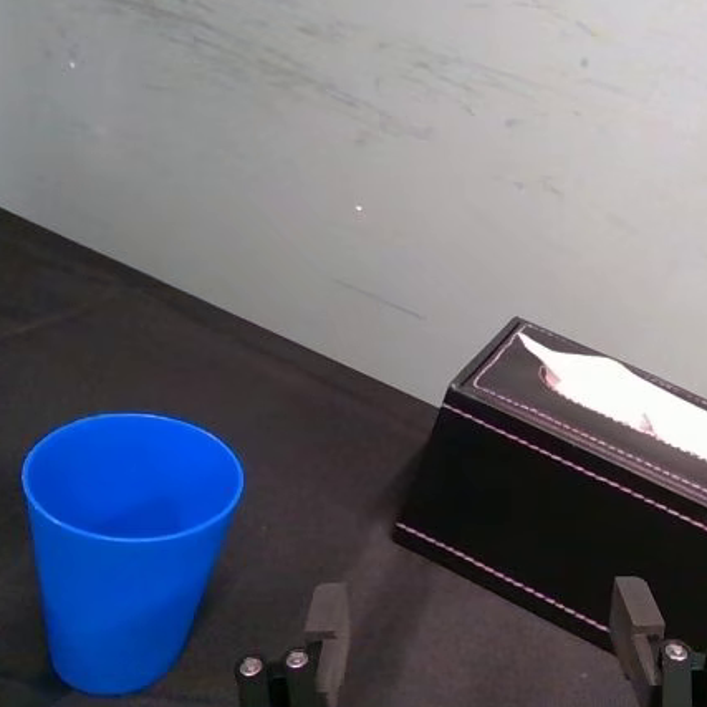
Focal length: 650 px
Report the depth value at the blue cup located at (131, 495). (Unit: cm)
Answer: 24.0 centimeters.
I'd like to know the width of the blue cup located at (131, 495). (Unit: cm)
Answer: 5.3 centimeters.
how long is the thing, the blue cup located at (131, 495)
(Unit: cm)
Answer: 9.4 centimeters.
